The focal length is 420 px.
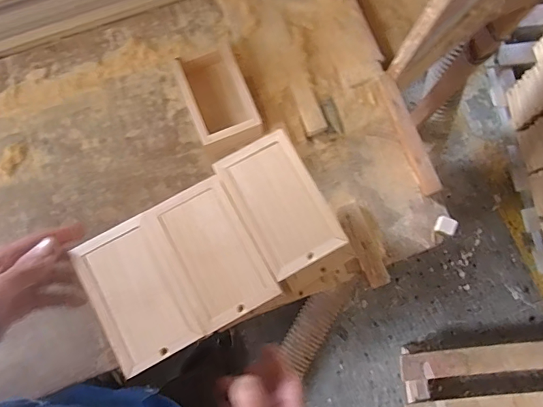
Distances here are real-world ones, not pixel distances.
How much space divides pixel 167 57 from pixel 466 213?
42.12 inches

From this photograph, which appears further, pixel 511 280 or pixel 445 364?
pixel 511 280

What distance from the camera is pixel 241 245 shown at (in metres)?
0.39

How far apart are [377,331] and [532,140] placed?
27.71 inches

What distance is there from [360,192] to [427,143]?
2.396 ft

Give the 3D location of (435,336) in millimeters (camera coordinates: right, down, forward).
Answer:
(493, 401, 1265)

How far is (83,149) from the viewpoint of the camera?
56.3cm

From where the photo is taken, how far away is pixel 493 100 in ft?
4.28

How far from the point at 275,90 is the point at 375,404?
41.55 inches

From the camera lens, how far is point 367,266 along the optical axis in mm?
510

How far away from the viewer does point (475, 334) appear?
125.8 centimetres

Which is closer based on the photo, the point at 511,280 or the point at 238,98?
the point at 238,98

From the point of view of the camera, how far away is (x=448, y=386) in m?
1.20

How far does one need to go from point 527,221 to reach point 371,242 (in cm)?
95.3

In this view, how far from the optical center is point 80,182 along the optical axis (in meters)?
0.56

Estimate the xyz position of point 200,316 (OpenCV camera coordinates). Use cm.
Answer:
(-6.3, 10.0, 37.7)

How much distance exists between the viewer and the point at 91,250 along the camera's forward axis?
15.42 inches

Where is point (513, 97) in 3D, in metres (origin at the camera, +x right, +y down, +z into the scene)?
(0.701, -0.307, 1.213)

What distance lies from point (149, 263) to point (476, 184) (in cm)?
119.5

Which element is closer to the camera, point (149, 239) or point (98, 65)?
point (149, 239)

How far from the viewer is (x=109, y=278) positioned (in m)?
0.39

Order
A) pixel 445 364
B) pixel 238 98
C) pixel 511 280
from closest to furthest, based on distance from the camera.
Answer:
1. pixel 238 98
2. pixel 445 364
3. pixel 511 280

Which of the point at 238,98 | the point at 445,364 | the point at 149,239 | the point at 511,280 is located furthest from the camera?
the point at 511,280
